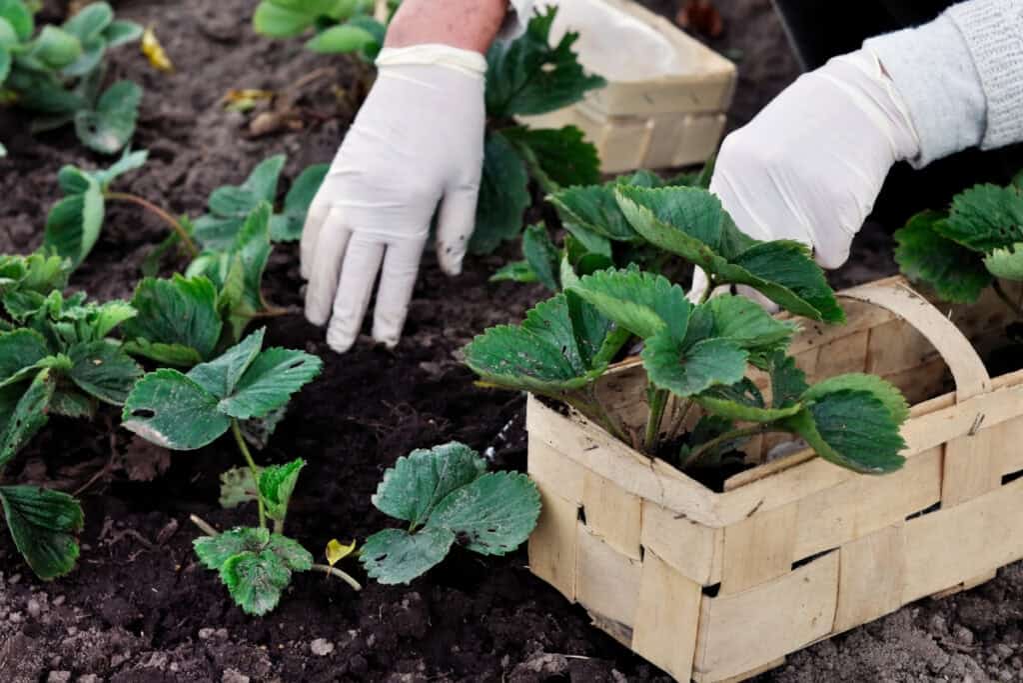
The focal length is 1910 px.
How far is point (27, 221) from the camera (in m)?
1.462
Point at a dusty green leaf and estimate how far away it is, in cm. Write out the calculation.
Position in the image: (500, 196)
Endpoints: (492, 251), (507, 139)
Size in pixels = √((507 − 492)² + (251 − 139)²) = 113 px
True size ≈ 8.1 cm
Depth = focal length × true size / size in pixels = 1910 × 8.1 / 113 = 136.9 cm
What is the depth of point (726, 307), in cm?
98.5
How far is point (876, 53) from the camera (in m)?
1.183
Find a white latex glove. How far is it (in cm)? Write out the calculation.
Position in the image: (397, 189)
Endpoints: (333, 346), (456, 48)
Size in pixels = √((456 − 333)² + (346 − 48)²) = 322 px
True size ≈ 21.9 cm
Depth = focal length × true size / size in pixels = 1910 × 21.9 / 322 = 129.9 cm
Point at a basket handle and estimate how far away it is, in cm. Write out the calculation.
Position in the image: (931, 331)
Endpoints: (870, 283), (990, 387)
Size in pixels = √((990 − 870)² + (387 − 283)²) = 159 px
True size ≈ 9.1 cm
Depth = focal length × true size / size in pixels = 1910 × 9.1 / 159 = 109.3 cm
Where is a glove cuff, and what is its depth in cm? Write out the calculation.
Position in the image: (435, 58)
Endpoints: (380, 53), (486, 62)
Size in pixels = √((486 − 380)² + (62 − 53)²) = 106 px
True size ≈ 7.2 cm
Depth = focal length × true size / size in pixels = 1910 × 7.2 / 106 = 129.7 cm
